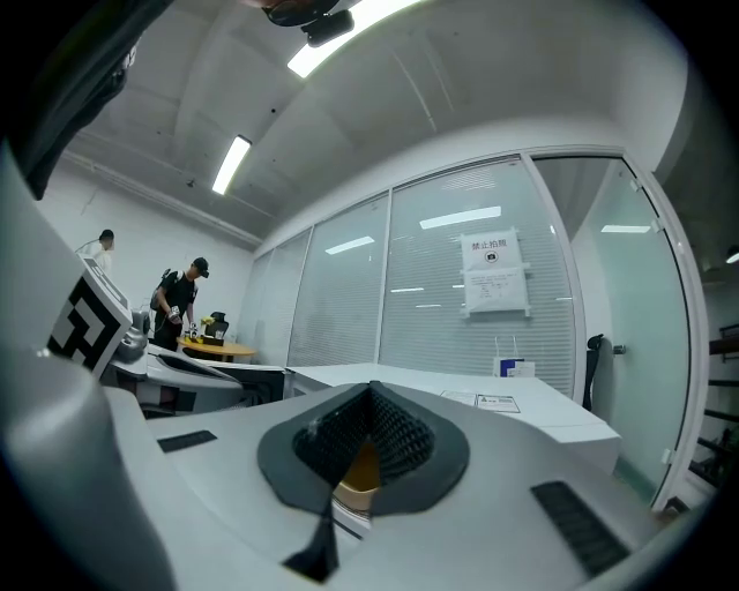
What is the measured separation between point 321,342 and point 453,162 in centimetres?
179.2

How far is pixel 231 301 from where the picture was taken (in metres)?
2.789

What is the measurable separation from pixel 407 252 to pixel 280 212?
3020 millimetres

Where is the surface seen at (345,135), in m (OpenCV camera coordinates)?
(-0.321, -2.081, 1.782)

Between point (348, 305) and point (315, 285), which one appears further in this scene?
point (315, 285)

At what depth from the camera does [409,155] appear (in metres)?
1.408

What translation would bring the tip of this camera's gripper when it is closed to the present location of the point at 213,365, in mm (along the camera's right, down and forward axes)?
(-224, 49, 88)

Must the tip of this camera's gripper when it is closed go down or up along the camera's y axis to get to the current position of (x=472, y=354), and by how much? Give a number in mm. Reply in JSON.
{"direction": "down", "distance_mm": 236}

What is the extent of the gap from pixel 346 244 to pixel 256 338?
1.824m

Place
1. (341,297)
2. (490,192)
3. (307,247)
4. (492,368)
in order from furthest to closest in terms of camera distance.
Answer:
1. (307,247)
2. (341,297)
3. (490,192)
4. (492,368)

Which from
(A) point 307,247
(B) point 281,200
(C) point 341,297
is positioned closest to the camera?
(C) point 341,297

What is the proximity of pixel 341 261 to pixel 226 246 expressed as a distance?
290.8cm

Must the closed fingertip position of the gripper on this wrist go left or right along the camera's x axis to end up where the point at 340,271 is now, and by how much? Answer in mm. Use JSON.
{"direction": "left", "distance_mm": 253}

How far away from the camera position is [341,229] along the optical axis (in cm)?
164.0

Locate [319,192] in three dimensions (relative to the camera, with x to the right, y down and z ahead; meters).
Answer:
(-0.729, -1.476, 2.217)

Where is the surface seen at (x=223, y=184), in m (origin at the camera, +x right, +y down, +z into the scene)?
(-1.992, -1.517, 1.701)

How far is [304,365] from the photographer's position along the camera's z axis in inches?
55.98

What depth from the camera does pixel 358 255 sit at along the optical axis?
1.385 metres

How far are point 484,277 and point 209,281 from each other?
3874 mm

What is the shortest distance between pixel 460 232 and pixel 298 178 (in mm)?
2890

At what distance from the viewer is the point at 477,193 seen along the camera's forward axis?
3.075ft

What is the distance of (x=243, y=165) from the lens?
216.0cm

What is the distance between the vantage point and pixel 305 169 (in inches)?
93.32

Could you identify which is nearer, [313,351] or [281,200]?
[313,351]

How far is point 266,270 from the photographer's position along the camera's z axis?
2527 mm

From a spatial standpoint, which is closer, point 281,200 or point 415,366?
point 415,366

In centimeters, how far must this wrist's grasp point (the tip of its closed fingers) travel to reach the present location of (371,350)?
101.8
